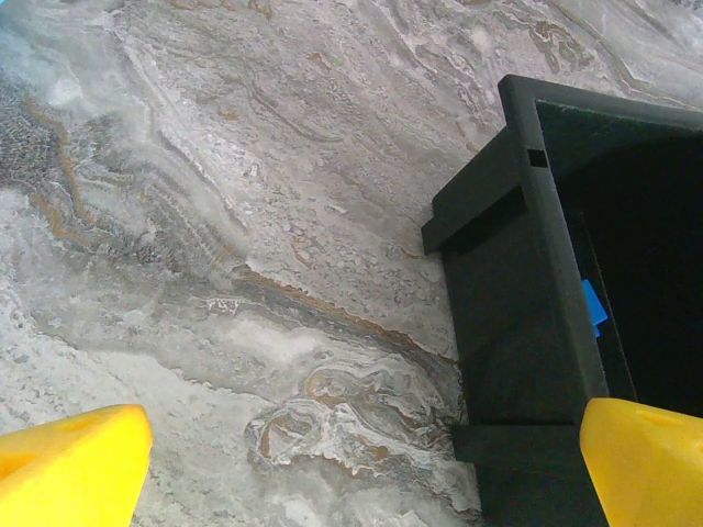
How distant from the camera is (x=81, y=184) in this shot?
0.17m

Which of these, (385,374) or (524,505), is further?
(385,374)

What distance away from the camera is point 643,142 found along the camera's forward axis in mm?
185

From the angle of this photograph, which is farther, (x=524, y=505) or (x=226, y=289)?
(x=226, y=289)

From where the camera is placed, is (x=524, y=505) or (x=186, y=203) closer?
(x=524, y=505)

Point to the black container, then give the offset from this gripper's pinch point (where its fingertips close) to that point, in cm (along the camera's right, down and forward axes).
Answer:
[516, 309], offset (5.6, -1.9, 6.2)

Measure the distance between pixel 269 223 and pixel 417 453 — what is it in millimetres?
115

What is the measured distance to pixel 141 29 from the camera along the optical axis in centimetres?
20.1

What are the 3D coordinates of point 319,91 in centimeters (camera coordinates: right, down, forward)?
(-2.0, -8.9, 22.2)

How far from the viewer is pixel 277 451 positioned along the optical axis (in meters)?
0.16

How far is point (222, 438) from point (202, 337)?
38 millimetres

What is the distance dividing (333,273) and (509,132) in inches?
3.58

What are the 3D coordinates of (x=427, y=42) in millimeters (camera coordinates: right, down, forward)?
(43, -136, 262)

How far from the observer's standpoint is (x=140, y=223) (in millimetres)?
171

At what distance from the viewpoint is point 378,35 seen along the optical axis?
0.819 feet

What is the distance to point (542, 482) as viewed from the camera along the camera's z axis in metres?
0.14

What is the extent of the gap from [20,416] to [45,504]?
98 mm

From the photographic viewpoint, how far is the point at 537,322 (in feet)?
0.47
